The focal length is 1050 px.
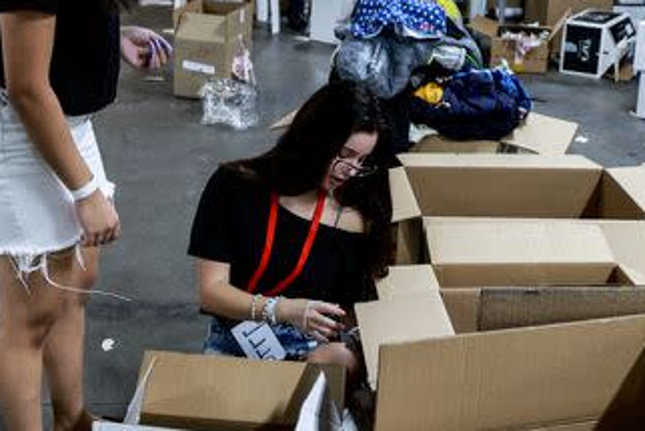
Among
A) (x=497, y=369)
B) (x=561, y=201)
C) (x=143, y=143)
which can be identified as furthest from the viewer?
(x=143, y=143)

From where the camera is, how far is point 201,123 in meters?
4.84

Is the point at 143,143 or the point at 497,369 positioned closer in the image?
the point at 497,369

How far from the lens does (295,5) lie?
676cm

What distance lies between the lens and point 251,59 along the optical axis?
5.82 m

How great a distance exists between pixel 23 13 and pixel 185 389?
0.75 m

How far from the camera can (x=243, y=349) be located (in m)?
2.25

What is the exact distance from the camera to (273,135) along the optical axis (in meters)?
4.69

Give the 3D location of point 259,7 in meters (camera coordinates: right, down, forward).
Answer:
(-0.42, -1.37, 6.86)

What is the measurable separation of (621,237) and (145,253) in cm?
165

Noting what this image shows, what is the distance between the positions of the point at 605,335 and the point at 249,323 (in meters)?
0.80

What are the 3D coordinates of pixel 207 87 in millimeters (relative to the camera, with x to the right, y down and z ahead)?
(-550, -609, 4951)

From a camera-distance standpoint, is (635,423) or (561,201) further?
(561,201)

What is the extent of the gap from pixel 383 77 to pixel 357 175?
5.69ft

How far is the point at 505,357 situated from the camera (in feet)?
5.31

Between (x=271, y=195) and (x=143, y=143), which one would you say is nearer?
(x=271, y=195)

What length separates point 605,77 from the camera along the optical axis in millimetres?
5755

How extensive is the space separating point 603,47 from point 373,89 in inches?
89.8

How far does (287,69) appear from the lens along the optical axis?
581 cm

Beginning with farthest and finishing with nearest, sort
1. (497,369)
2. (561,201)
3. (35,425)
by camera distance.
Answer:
(561,201) → (35,425) → (497,369)

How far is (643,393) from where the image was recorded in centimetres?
178

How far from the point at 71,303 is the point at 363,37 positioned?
2.25m

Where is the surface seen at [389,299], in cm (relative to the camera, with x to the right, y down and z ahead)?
(12, 15, 195)
